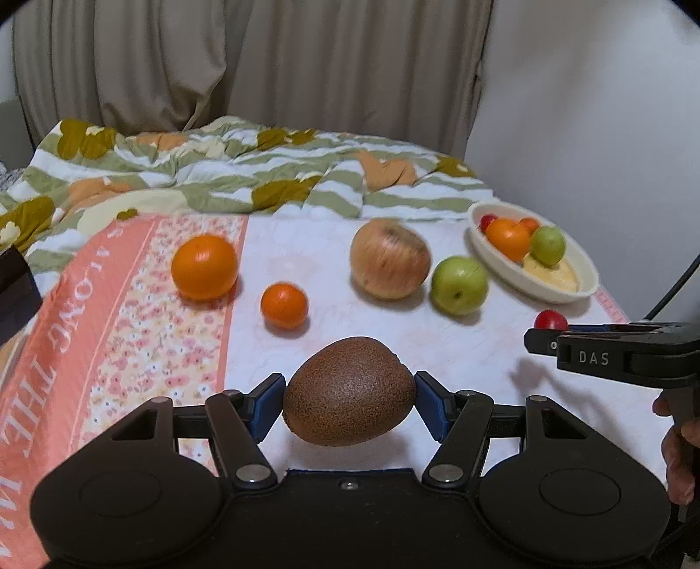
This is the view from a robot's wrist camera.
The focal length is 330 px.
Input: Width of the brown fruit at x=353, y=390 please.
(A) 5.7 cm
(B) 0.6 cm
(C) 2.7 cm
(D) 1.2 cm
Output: A
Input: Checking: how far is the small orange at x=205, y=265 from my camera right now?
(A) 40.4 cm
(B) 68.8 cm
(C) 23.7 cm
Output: C
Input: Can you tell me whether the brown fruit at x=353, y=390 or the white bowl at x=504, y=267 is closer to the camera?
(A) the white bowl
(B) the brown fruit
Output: B
